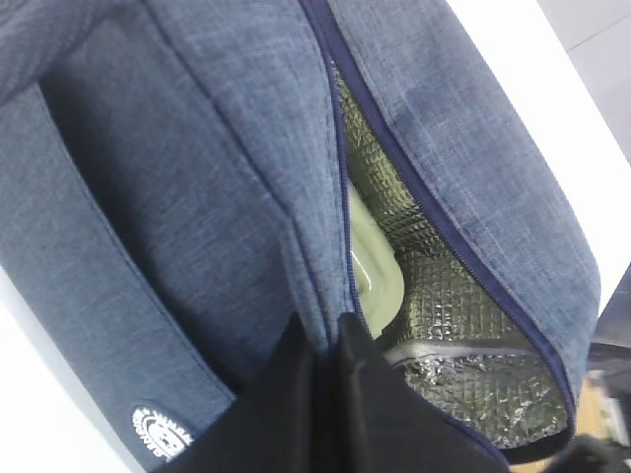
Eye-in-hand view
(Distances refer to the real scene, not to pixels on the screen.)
Between pixel [9, 434] and pixel [143, 280], how far is it? 132mm
How far away does pixel [9, 434] sit from the point where this was shot? 203mm
Which object, pixel [292, 363] or pixel [143, 280], has more distance to the camera? pixel [143, 280]
Please estimate how far pixel [294, 404] lies from pixel [292, 363]. 13mm
Guess how far pixel [395, 412] is from the lens. 76mm
Estimate depth: pixel [316, 392]. 89mm
Could you estimate how far pixel [415, 451] is from the camera? 65mm
